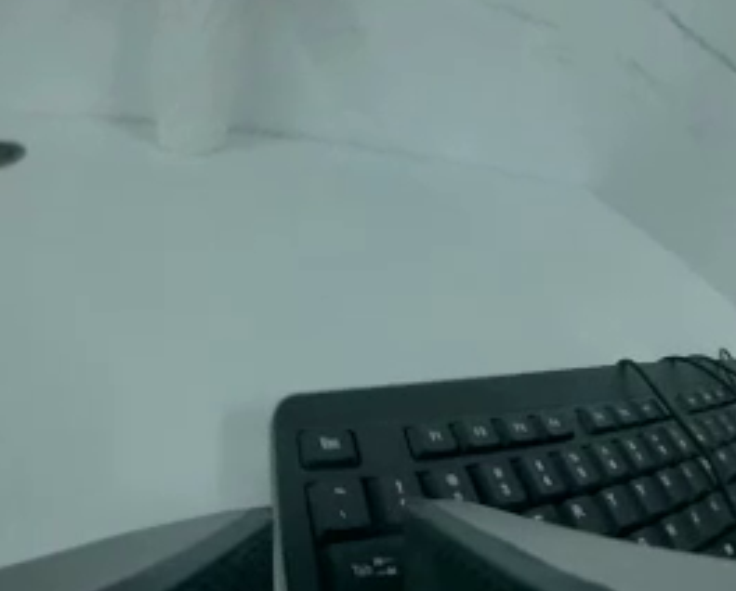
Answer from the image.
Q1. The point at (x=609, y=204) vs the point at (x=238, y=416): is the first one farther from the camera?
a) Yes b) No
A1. a) Yes

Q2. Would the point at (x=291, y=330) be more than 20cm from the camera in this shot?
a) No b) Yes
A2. b) Yes

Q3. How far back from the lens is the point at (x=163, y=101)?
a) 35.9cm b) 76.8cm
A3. a) 35.9cm

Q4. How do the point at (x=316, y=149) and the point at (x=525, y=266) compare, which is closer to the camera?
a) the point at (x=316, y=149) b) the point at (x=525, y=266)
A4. b) the point at (x=525, y=266)

